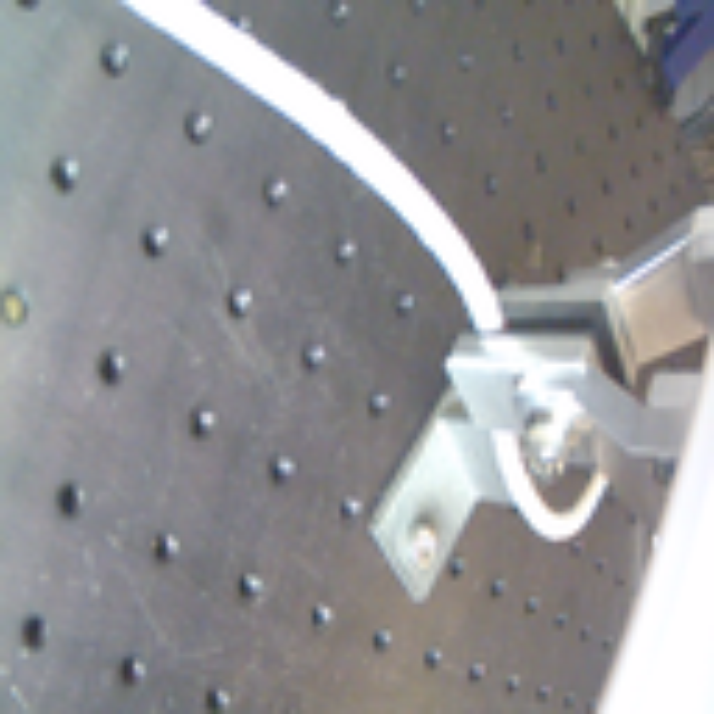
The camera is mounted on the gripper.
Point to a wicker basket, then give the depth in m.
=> Not in view
